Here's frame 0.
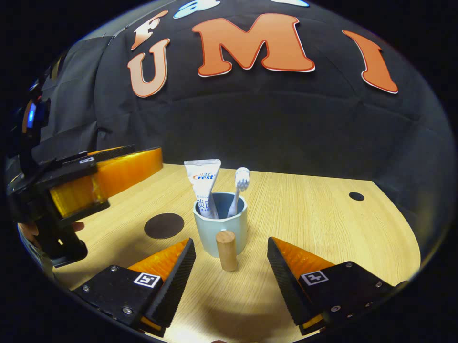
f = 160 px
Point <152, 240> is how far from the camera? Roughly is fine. Roughly 25 cm
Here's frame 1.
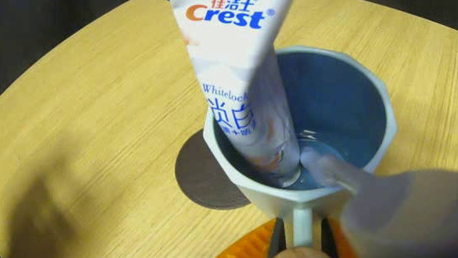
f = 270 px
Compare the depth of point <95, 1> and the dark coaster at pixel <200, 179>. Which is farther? Point <95, 1>
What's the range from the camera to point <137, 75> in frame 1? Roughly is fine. Roughly 36 cm
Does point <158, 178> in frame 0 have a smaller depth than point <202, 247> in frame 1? No
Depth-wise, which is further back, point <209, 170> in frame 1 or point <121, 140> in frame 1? Point <121, 140> in frame 1
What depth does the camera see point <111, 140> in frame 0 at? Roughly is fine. Roughly 64 cm
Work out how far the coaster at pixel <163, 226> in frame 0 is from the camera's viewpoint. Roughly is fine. Roughly 29 cm
